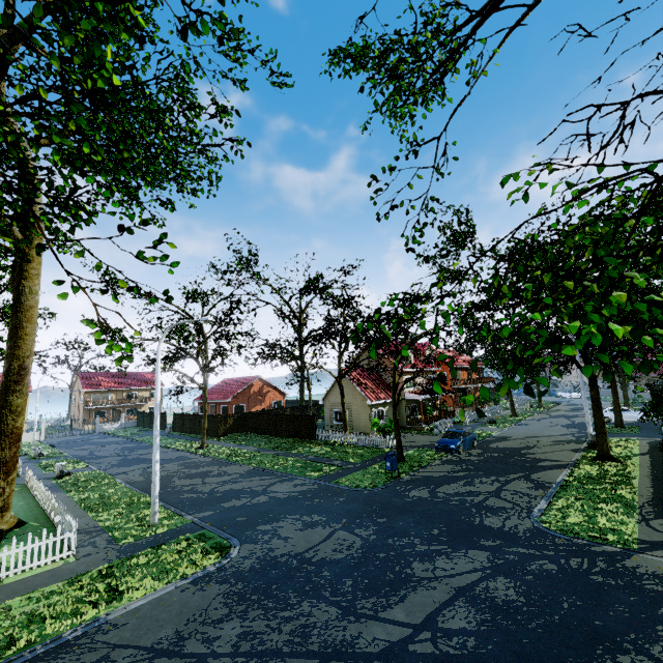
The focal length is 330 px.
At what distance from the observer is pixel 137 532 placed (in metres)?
13.1

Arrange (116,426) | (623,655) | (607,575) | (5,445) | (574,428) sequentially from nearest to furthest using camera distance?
(623,655) → (607,575) → (5,445) → (574,428) → (116,426)

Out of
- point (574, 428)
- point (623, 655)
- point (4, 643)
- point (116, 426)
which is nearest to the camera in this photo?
point (623, 655)

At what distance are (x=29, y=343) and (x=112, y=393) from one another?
55.2 metres

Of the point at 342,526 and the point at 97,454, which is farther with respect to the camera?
the point at 97,454

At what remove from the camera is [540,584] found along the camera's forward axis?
8.64m

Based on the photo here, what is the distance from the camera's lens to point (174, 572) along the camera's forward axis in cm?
1018

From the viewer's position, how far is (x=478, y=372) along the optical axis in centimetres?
5672

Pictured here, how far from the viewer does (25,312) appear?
14266 millimetres

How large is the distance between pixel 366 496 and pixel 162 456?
21.1 metres

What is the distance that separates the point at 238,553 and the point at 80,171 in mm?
11696

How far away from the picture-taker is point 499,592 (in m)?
8.45

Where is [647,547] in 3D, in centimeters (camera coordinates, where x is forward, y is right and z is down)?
(1009, 963, 657)

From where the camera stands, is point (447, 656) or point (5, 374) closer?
point (447, 656)

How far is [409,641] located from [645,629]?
4981mm

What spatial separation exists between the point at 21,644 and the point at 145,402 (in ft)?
207

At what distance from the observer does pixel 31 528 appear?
13953 millimetres

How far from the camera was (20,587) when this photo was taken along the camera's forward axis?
31.9ft

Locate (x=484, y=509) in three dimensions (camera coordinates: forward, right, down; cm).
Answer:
(1367, 630, 733)

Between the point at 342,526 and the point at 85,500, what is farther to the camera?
the point at 85,500

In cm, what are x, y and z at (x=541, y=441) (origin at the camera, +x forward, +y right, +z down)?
(2598, 1644, 865)

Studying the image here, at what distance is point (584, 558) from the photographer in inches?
382

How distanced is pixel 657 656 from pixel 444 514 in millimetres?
7339
